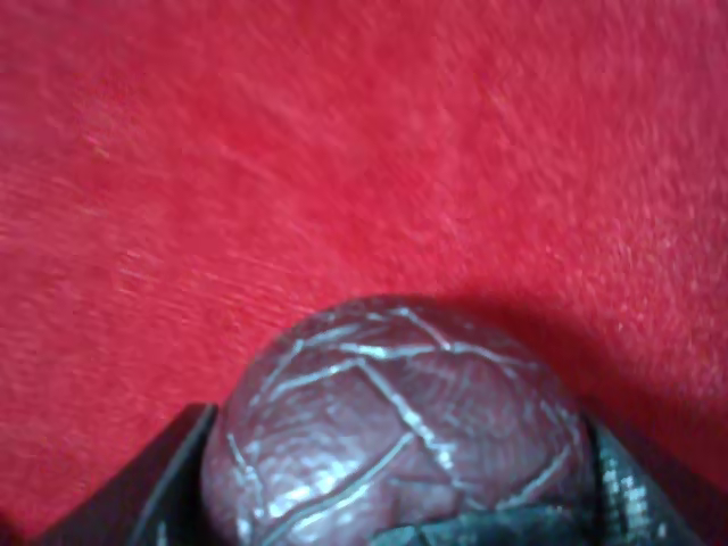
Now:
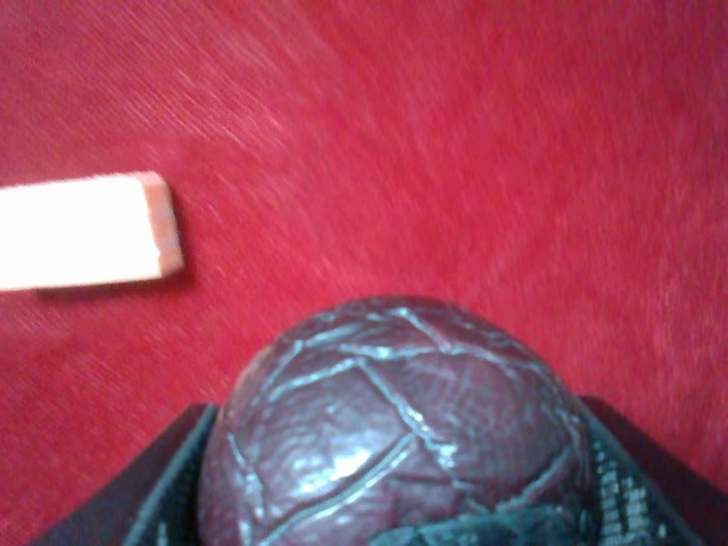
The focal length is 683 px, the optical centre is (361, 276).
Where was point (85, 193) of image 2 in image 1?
out of view
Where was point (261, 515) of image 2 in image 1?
moved
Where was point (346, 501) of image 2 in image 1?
moved
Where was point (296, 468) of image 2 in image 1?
moved
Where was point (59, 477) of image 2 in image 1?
out of view
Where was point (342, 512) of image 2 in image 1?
moved
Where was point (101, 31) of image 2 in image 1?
out of view
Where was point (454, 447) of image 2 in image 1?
moved
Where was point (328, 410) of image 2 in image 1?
moved
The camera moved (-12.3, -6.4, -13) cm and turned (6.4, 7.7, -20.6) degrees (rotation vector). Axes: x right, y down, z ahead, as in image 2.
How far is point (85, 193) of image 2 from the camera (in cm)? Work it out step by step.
Match in image 1: out of view, so can't triangulate
Depth by eye ≈ 23.6 cm
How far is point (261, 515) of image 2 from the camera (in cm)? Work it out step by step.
Match in image 1: it moved, so can't triangulate
Depth by eye ≈ 8.2 cm
